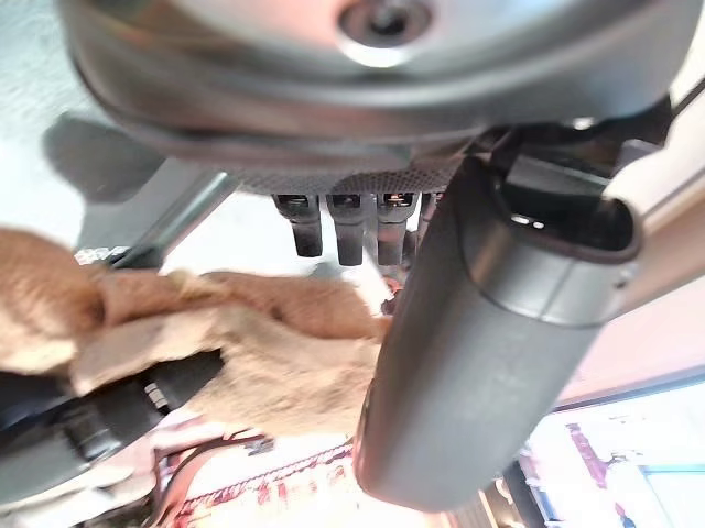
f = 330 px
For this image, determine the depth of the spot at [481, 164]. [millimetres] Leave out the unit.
64
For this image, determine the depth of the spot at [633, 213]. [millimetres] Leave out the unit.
64
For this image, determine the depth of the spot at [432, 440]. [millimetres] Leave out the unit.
85
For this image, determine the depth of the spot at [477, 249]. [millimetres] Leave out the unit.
61
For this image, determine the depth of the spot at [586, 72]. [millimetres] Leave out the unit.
47
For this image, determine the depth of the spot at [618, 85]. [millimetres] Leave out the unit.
49
